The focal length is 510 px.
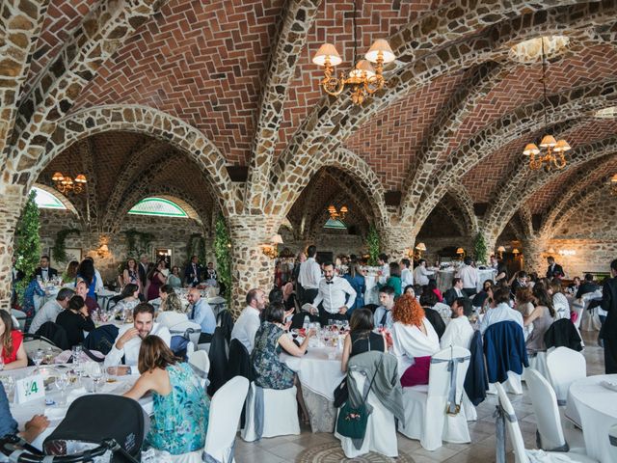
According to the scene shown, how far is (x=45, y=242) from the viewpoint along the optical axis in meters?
15.8

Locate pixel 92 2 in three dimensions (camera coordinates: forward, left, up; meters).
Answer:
(6.20, 2.62, 2.78)

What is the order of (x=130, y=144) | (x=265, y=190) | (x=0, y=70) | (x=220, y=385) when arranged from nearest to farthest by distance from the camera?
(x=220, y=385)
(x=0, y=70)
(x=265, y=190)
(x=130, y=144)

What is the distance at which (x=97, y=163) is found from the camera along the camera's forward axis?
49.1 feet

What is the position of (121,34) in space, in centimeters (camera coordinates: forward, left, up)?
(623, 228, 240)

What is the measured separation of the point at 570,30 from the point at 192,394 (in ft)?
23.9

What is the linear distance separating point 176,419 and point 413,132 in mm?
10552

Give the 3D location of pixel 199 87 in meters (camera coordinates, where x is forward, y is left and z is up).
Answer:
(8.63, 1.85, 2.44)

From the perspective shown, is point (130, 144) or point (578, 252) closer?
point (130, 144)

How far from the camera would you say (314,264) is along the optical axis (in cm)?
939

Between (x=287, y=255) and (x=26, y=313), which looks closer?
(x=26, y=313)

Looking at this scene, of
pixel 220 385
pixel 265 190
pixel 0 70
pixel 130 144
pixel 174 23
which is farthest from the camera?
pixel 130 144

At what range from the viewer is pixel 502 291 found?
19.6 ft

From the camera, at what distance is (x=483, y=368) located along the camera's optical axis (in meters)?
5.00

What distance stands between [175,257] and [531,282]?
12.4 metres

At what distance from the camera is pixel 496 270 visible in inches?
630

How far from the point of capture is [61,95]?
6695mm

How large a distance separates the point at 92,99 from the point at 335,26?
155 inches

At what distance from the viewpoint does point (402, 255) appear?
1457cm

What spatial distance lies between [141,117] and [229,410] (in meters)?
6.81

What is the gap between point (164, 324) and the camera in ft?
19.6

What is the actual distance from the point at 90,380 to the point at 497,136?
11202 millimetres

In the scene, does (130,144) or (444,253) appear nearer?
(130,144)
